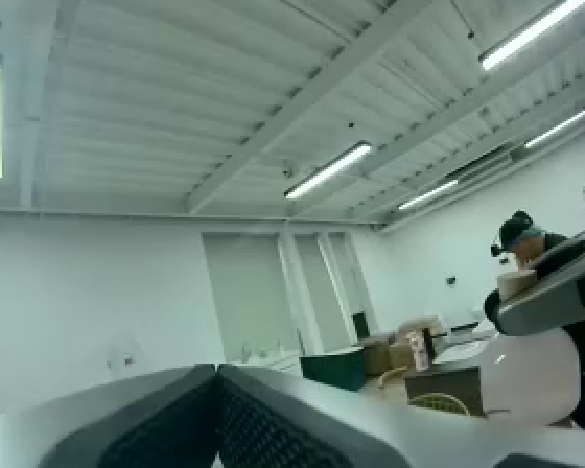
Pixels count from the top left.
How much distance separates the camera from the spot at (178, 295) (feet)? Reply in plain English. Close to 11.4 ft.
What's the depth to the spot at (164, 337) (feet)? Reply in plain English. Around 10.5 ft.
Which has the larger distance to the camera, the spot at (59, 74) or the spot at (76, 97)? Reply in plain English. I'd go with the spot at (76, 97).
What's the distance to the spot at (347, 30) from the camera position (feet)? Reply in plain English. It's roughly 6.4 ft from the lens.
